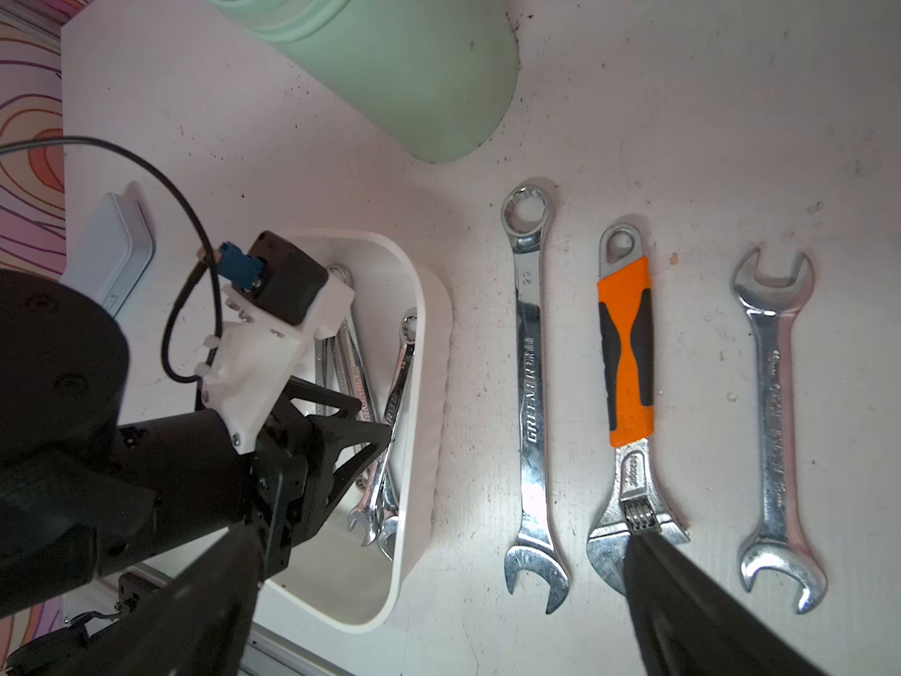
**Gripper needs to face the open-ended wrench @ (534, 555). What's the shift across and up/down? Reply in plain English.**
To point right at the open-ended wrench @ (534, 555), I need to shift 53 mm to the right and 147 mm down.

**how much distance between gripper fingers and the small wrench @ (365, 512)
Reply in plain English.**
Right now, the small wrench @ (365, 512) is 253 mm from the gripper tips.

**how much further forward from fingertips to the open-ended wrench @ (534, 555)
Reply in plain English.**
The open-ended wrench @ (534, 555) lies ahead of the gripper tips, along the gripper axis, by 104 mm.

